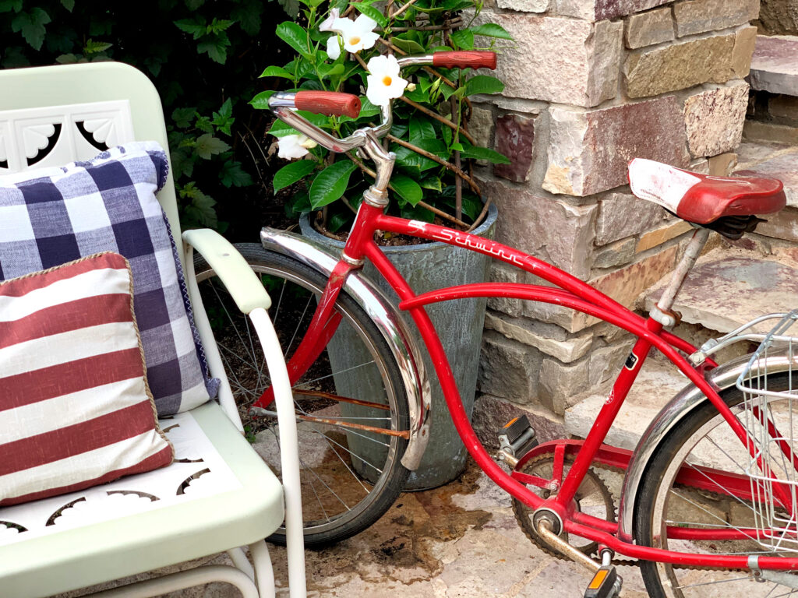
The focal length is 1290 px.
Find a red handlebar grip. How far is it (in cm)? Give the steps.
Pixel: (328, 103)
Endpoints: (294, 99), (359, 107)
Span in pixels = sqrt((359 - 294)^2 + (107 - 99)^2) = 65 px
Actual span ≈ 11.9 cm
Depth = focal length * actual span / span in pixels = 1290 * 11.9 / 65 = 236.2 cm
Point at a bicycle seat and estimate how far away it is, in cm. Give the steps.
Pixel: (704, 191)
Endpoints: (629, 181), (785, 204)
Span in pixels = sqrt((785 - 629)^2 + (204 - 181)^2) = 158 px
Actual span ≈ 27.1 cm
Depth = focal length * actual span / span in pixels = 1290 * 27.1 / 158 = 221.3 cm
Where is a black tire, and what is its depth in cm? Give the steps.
Pixel: (324, 449)
Endpoints: (247, 243), (374, 521)
Span in pixels = sqrt((374 - 247)^2 + (521 - 243)^2) = 306 px
Actual span ≈ 71.0 cm
Depth = focal length * actual span / span in pixels = 1290 * 71.0 / 306 = 299.3 cm
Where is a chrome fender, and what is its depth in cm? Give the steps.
Pixel: (383, 323)
Endpoints: (267, 227), (428, 440)
Span in pixels = sqrt((428 - 267)^2 + (440 - 227)^2) = 267 px
Actual span ≈ 53.7 cm
Depth = focal length * actual span / span in pixels = 1290 * 53.7 / 267 = 259.4 cm
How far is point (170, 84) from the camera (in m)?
3.073
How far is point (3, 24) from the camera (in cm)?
278.1
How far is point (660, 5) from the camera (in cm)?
278.3
